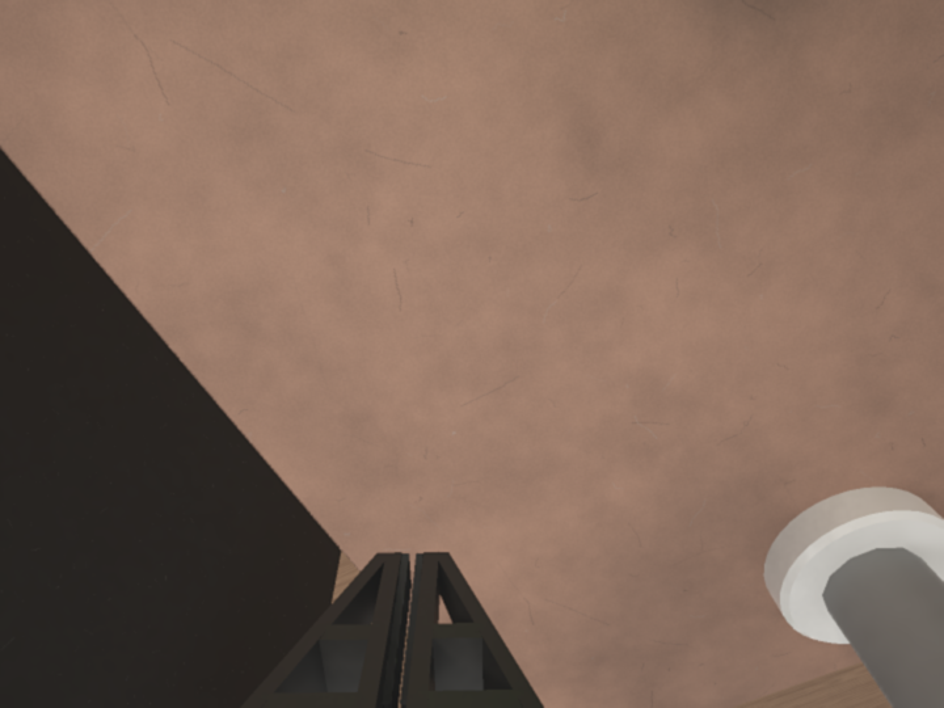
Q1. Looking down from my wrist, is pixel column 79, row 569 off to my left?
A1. Yes.

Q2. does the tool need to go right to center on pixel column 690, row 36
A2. Yes.

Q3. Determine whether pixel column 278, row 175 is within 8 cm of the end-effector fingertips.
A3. No.

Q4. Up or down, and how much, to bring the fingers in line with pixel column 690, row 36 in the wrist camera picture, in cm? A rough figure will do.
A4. Up 8 cm.

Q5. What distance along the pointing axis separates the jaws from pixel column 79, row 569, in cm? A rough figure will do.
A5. 23 cm.

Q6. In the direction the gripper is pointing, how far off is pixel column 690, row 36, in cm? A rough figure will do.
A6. 16 cm.

